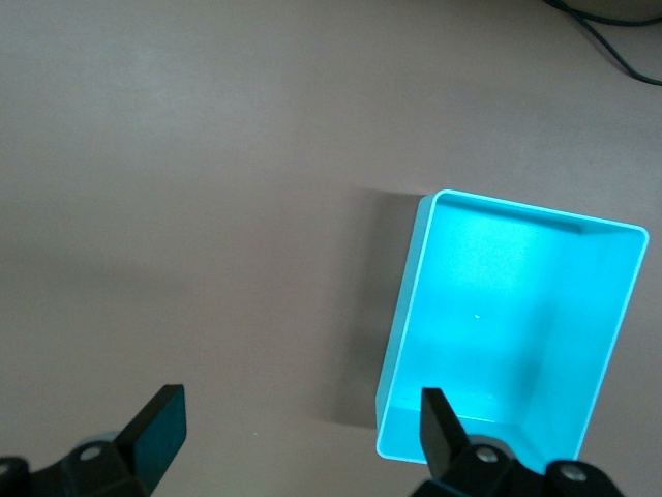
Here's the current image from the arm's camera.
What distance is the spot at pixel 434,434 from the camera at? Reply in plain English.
5.0 in, roughly.

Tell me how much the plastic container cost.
I can't tell its price from the photo.

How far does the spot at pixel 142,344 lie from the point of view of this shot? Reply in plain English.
21.7 in, roughly.

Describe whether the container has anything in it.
It looks empty.

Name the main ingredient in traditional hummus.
Chickpeas.

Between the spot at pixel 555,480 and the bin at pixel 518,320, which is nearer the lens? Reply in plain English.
I'd say the spot at pixel 555,480.

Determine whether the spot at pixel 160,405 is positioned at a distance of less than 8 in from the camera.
yep

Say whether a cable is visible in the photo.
Yes, a dark cable is visible in the top right corner.

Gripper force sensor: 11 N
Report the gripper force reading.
The gripper force sensor reads 11 N.

